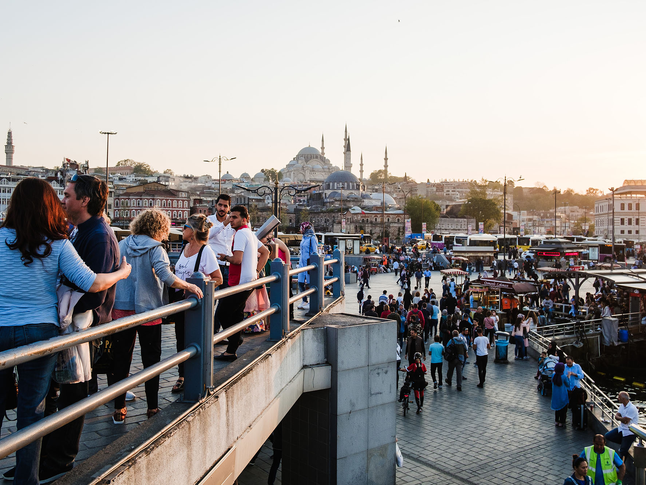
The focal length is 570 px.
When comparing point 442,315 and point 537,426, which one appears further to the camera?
point 442,315

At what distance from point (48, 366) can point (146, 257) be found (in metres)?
1.51

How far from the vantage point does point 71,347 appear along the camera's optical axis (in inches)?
107

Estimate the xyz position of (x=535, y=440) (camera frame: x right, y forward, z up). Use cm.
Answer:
(387, 1041, -360)

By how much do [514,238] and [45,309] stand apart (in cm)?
6590

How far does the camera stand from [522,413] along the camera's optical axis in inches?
467

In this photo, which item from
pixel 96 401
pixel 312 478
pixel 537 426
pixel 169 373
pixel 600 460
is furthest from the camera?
pixel 537 426

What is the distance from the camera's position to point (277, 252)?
7.06m

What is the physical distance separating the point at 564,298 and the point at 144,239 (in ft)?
82.4

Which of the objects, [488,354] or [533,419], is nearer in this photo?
[533,419]

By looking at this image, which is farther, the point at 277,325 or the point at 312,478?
the point at 312,478

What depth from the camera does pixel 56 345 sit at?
2185 mm

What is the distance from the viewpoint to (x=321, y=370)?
5.97 meters

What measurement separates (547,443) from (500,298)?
13.0 meters

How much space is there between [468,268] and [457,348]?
31.8 meters

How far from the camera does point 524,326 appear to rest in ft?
56.1

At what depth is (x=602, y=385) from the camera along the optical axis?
18.9 m

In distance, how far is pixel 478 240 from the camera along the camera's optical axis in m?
58.1

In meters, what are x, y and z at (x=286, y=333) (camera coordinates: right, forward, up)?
(-0.33, 5.20, -0.82)

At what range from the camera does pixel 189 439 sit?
3205 millimetres

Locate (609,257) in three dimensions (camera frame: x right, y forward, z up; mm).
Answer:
(24660, 49241, -1320)

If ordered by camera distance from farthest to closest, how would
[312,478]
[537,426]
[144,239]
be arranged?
[537,426] → [312,478] → [144,239]

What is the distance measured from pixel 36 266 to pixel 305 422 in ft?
13.9
